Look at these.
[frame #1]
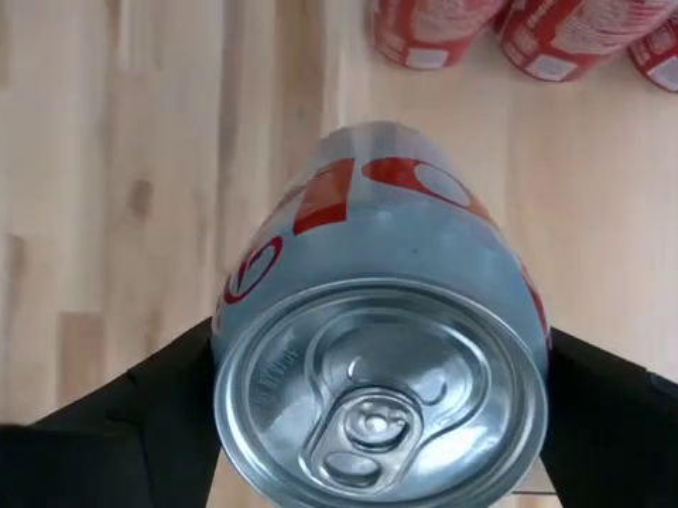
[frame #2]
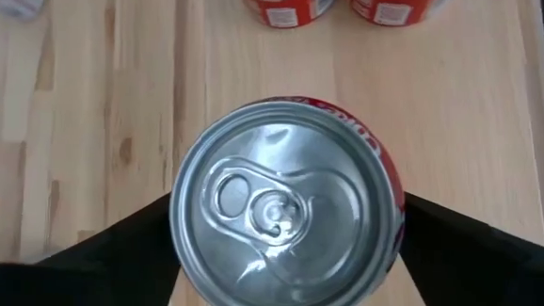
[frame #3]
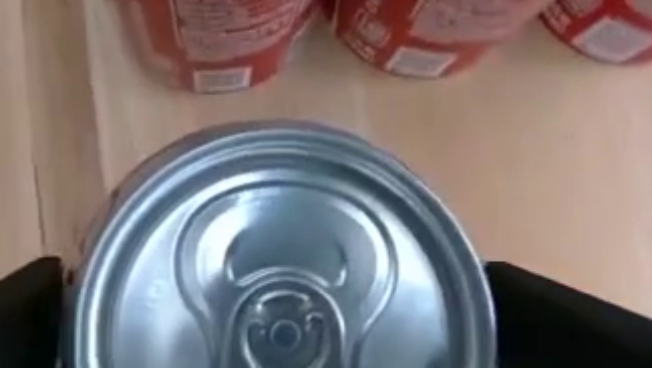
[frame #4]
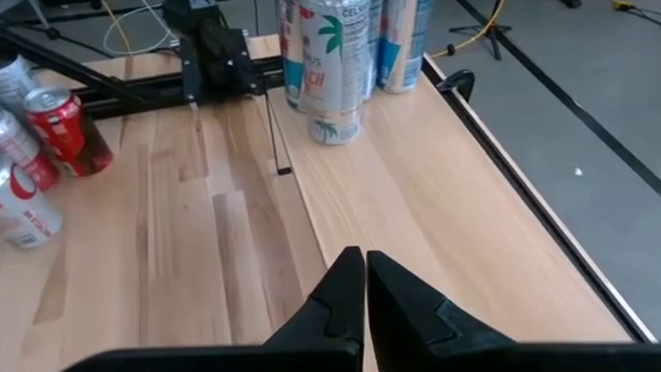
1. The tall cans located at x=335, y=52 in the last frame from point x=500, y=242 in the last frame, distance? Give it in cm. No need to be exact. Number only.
21
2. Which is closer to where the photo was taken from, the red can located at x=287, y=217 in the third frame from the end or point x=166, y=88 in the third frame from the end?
red can located at x=287, y=217 in the third frame from the end
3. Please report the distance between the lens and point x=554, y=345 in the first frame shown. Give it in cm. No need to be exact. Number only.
9
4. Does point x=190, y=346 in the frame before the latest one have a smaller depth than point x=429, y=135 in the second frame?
yes
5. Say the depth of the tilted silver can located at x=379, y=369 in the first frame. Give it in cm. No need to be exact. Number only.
8
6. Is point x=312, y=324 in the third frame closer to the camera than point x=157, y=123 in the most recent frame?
yes
